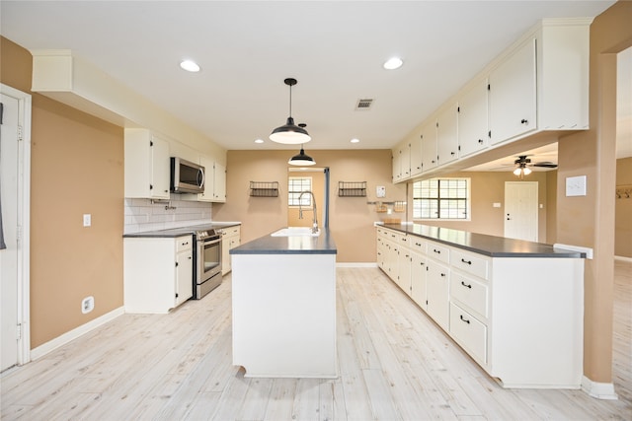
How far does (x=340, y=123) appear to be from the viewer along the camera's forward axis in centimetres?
385

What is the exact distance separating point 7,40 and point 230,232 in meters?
3.43

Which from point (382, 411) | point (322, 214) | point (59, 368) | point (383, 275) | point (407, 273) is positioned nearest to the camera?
point (382, 411)

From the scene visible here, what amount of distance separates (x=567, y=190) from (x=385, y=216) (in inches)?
142

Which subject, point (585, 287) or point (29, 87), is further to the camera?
point (29, 87)

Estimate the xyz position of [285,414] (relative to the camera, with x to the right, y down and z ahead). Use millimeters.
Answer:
(-179, 1214, 1579)

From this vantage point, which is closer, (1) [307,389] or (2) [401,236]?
(1) [307,389]

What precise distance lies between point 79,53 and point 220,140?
8.72ft

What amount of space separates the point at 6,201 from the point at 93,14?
1496mm

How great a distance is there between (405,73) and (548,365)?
250 cm

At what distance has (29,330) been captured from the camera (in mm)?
2100

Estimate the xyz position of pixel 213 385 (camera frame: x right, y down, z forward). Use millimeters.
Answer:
(-706, 1214, 1836)

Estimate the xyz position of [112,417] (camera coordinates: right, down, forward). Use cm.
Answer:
(-119, 121, 155)

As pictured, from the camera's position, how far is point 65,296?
2.40 m

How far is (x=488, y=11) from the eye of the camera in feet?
5.47

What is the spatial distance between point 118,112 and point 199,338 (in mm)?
2324

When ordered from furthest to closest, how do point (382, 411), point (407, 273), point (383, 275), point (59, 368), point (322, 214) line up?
point (322, 214), point (383, 275), point (407, 273), point (59, 368), point (382, 411)

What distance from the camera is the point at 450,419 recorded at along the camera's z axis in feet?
5.03

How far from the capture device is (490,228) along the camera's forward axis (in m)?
7.34

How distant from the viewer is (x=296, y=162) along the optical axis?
12.0ft

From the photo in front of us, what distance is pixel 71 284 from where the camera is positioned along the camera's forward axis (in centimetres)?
246

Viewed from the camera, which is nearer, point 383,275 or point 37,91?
point 37,91

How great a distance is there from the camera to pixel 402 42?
1977 mm
